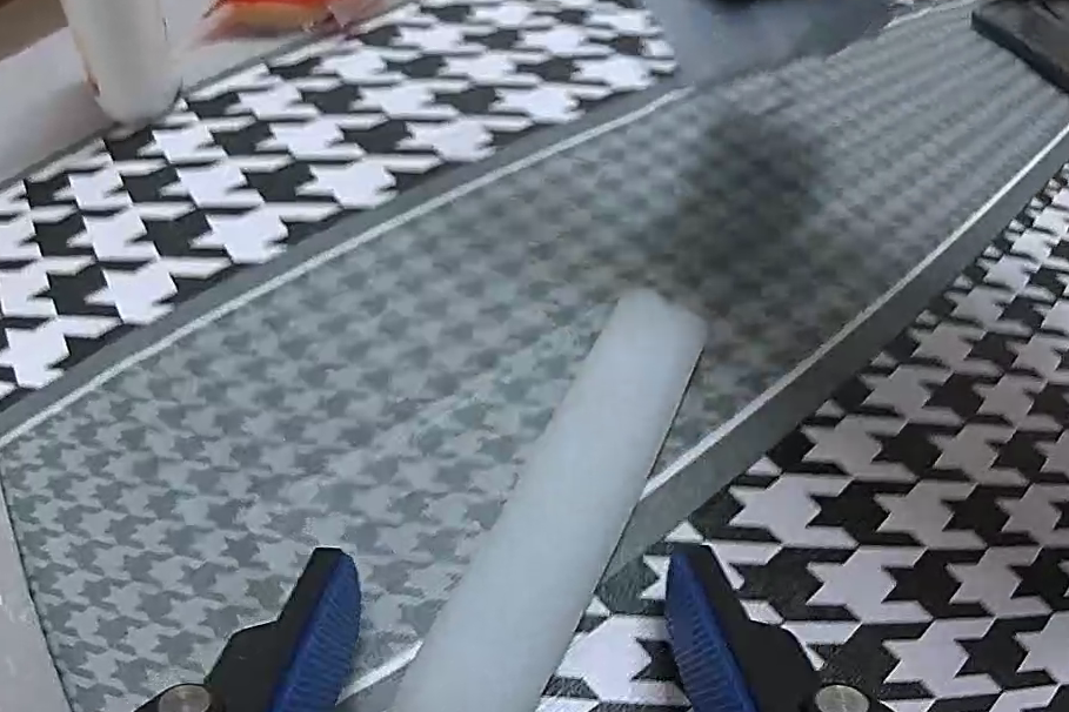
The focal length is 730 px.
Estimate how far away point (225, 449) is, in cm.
15.5
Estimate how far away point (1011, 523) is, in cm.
13.7
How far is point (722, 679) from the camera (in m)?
0.08
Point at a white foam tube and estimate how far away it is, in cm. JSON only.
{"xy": [488, 657], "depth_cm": 11.8}
